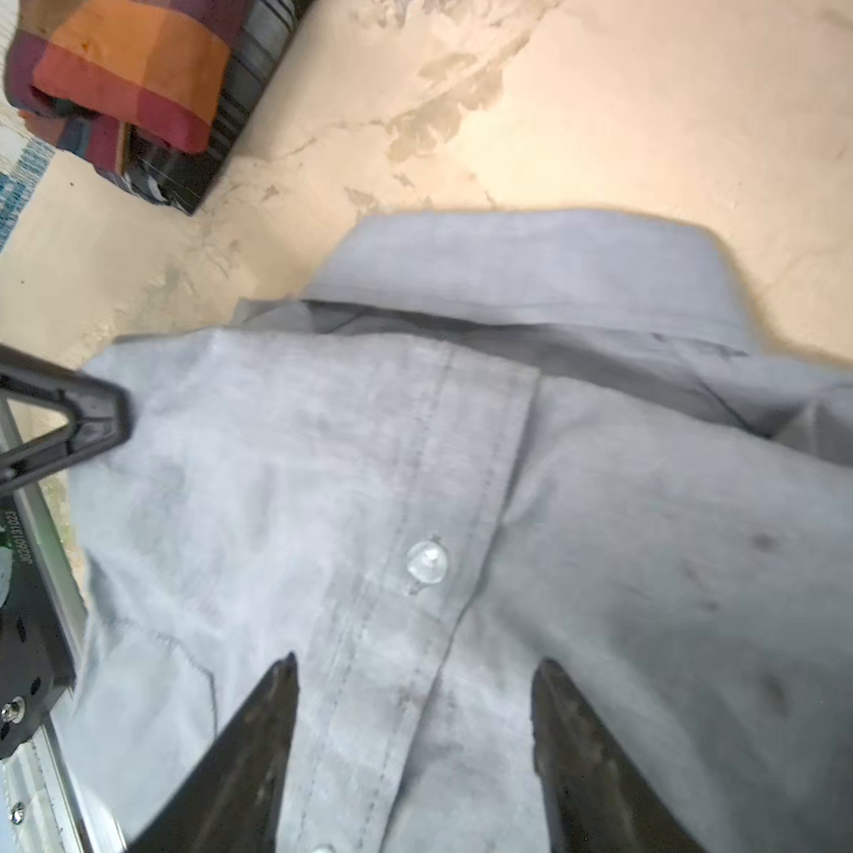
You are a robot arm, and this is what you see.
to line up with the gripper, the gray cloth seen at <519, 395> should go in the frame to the left.
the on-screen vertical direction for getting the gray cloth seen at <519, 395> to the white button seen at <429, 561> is down
